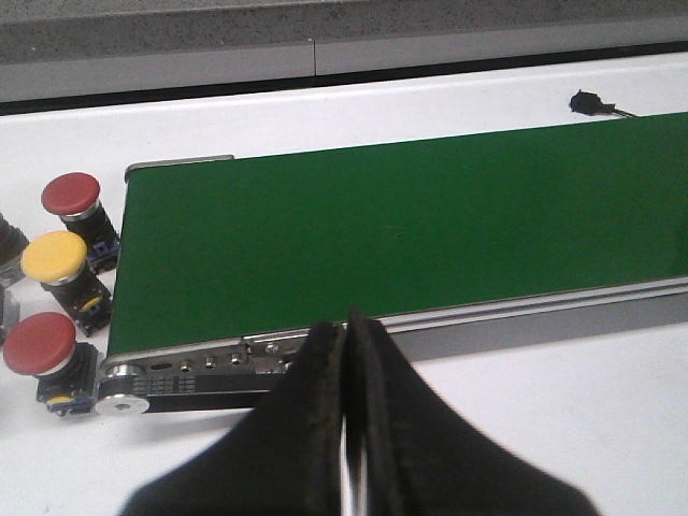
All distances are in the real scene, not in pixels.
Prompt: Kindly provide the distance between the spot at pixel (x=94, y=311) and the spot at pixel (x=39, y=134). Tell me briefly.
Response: I'd say 240 mm.

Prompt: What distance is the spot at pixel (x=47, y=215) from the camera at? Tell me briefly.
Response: I'd say 450 mm.

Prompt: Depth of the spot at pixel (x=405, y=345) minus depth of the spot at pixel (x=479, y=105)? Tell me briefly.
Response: Close to -194 mm.

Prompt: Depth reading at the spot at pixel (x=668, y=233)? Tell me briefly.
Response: Depth: 359 mm.

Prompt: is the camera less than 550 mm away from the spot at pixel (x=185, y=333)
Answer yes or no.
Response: yes

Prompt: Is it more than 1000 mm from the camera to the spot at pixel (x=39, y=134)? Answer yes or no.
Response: no

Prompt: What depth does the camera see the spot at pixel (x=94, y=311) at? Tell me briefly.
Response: It's 364 mm away.

